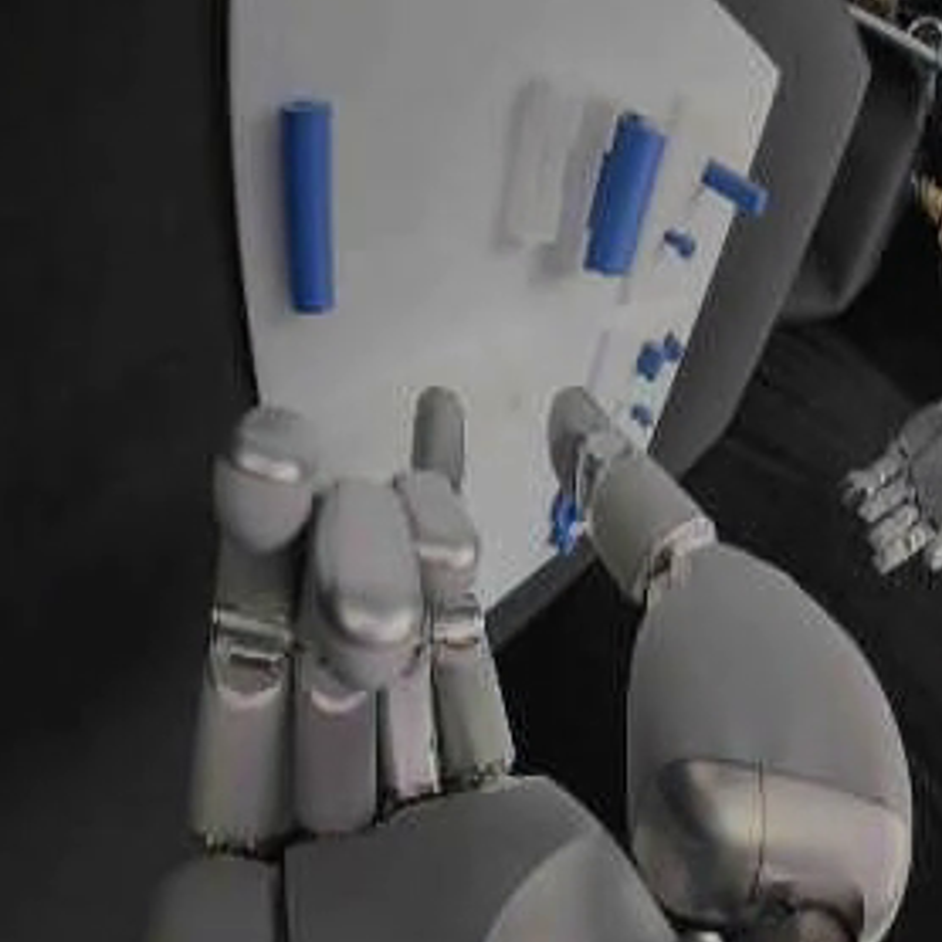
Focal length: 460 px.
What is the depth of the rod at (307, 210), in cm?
10.7
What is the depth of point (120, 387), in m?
0.11
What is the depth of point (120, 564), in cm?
13.5
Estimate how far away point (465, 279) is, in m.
0.18
